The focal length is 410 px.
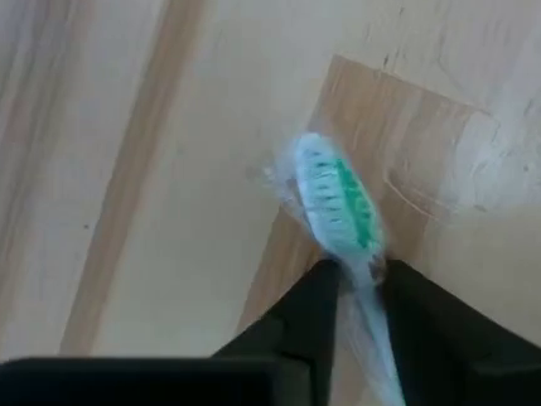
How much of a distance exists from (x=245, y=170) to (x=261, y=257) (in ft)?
0.069

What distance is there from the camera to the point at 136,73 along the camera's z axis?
0.323 ft

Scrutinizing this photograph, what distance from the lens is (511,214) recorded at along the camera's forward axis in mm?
95

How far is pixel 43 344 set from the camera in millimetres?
110

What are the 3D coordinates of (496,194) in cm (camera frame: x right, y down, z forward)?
(5.6, -0.2, 9.4)

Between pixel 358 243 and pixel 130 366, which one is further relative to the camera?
pixel 358 243

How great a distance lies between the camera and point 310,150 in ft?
0.311

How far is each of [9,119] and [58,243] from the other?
31mm

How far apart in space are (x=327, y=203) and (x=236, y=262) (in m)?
0.026

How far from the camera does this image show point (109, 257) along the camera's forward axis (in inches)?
4.15

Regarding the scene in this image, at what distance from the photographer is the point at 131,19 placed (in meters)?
0.097

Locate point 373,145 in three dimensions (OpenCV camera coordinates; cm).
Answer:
(2.5, -1.4, 9.6)

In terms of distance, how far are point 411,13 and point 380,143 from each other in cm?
3.0

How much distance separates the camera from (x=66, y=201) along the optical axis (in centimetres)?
10.4

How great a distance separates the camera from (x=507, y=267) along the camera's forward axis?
0.097 metres

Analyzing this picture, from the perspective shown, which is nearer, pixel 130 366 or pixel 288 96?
pixel 130 366

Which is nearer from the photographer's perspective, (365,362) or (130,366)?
(130,366)

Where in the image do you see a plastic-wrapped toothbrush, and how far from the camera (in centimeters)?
(341,204), 9.1 centimeters
